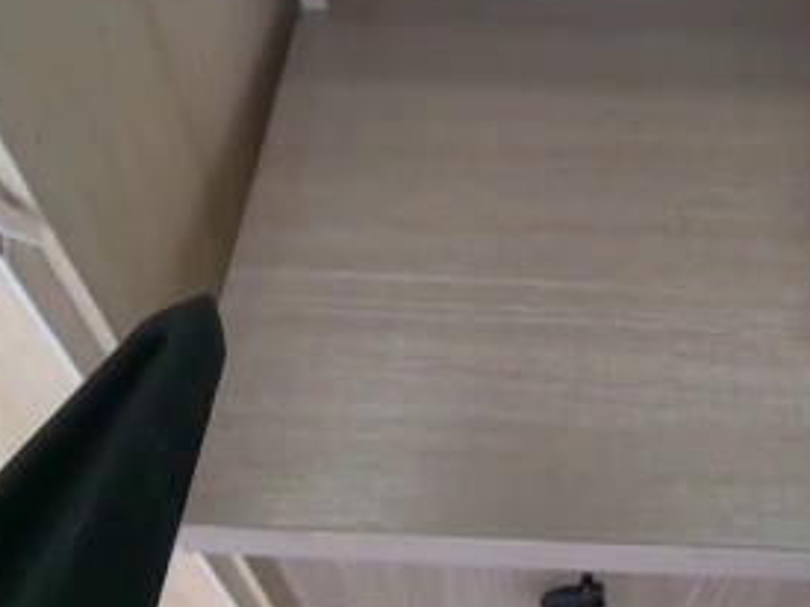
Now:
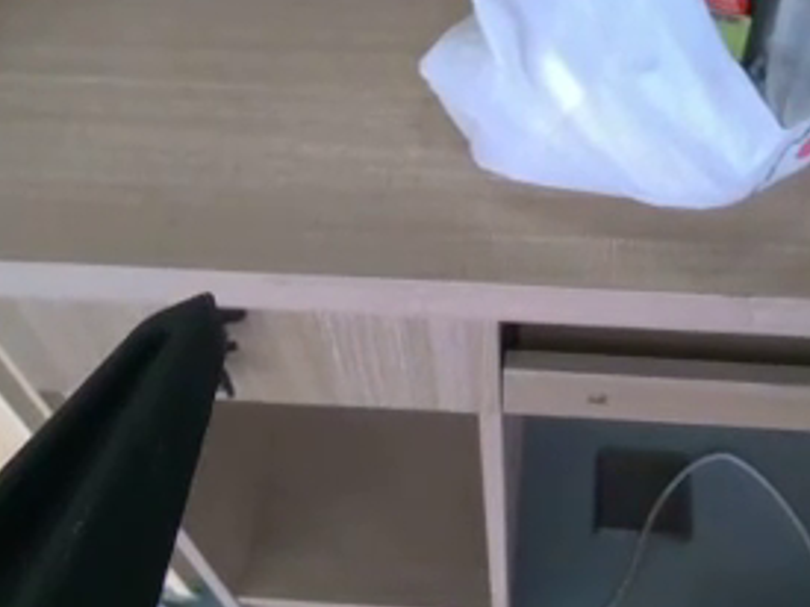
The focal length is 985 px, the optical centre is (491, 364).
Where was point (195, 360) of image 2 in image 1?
on the gripper
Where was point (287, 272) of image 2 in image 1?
[711, 548]
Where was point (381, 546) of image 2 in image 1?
out of view
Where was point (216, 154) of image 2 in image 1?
[580, 380]
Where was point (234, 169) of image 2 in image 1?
[606, 400]
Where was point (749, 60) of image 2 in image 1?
out of view
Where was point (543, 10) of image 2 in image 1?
out of view
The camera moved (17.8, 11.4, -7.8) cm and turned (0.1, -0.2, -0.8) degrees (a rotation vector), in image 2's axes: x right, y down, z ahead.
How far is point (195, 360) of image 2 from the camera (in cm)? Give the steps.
Match in image 1: it moves with the camera, so can't triangulate
Depth ≈ 11.4 cm
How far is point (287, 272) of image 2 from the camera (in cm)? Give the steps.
Match in image 1: (711, 548)
Lens distortion: small
With the camera's turn undone = (711, 548) rotated by (-0.1, 0.2, 0.8) degrees = (712, 553)
Shift in x = 712 - 287 = 425 px
Pixels from centre = 712 - 491 = 221 px
Depth = (focal length * move right - pixels from centre * move ahead) / shift = (985 * 17.8 - 221 * (-7.8)) / 425 = (17533 - (-1723.8)) / 425 = 19256.8 / 425 = 45.3 cm
